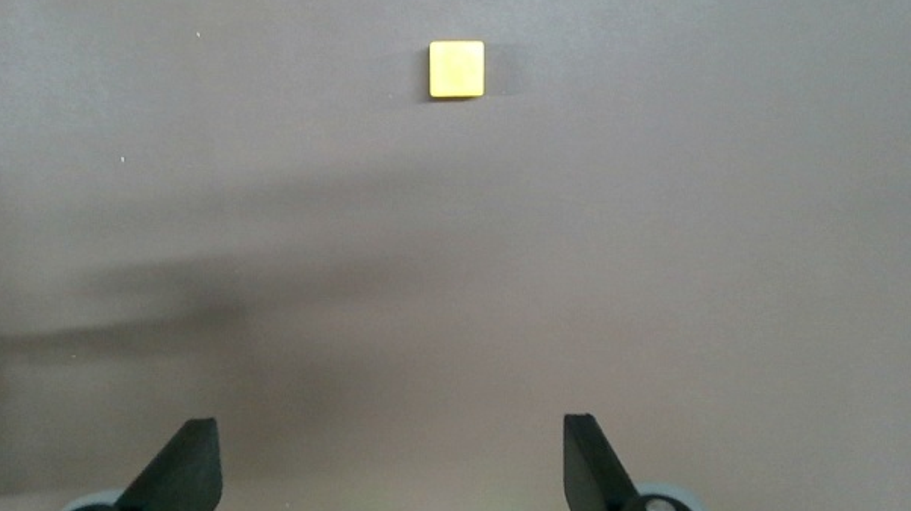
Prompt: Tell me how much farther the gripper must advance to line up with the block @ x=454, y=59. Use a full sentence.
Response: The forward offset of the block @ x=454, y=59 from the gripper's fingertips along the gripper's axis is 397 mm.

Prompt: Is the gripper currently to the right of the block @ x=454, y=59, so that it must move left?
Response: no

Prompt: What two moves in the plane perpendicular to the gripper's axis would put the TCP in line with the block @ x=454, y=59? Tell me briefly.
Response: It's 37 mm to the right and 156 mm up.

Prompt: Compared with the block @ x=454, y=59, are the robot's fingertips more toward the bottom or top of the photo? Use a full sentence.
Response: The robot's fingertips are closer to the bottom edge than the block @ x=454, y=59.

